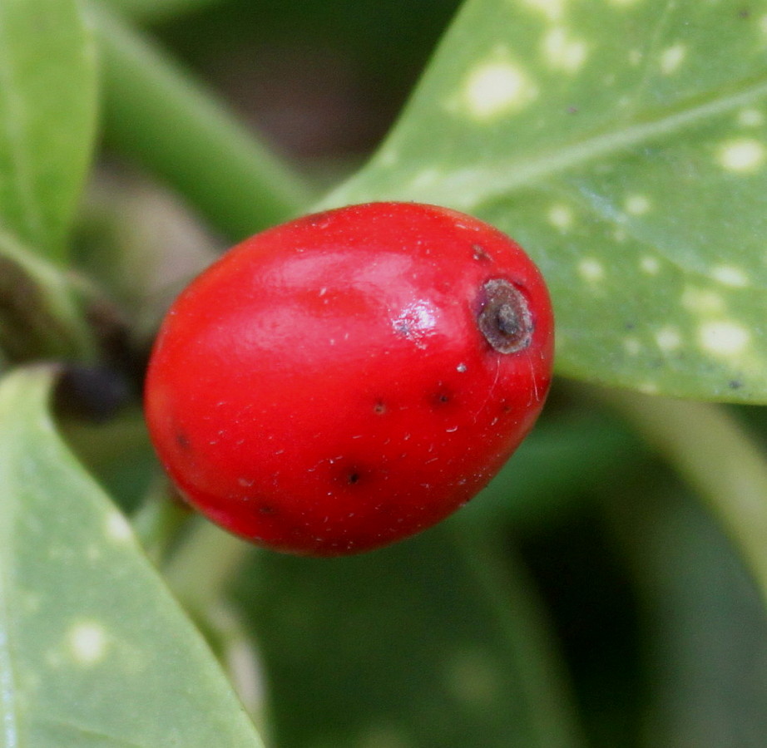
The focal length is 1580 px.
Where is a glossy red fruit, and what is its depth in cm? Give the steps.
Location: (348, 376)
Opposite edges: (162, 459), (545, 289)
Size in pixels = sqrt((545 - 162)^2 + (459 - 289)^2) = 419 px
Physical size: about 1.6 cm
Distance = focal length * physical size / size in pixels = 1580 * 1.6 / 419 = 6.0 cm
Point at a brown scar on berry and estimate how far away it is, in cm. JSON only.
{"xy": [505, 317], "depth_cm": 6.1}
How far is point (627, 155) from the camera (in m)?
0.071
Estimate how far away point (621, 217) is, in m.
0.071
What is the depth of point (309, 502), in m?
0.061
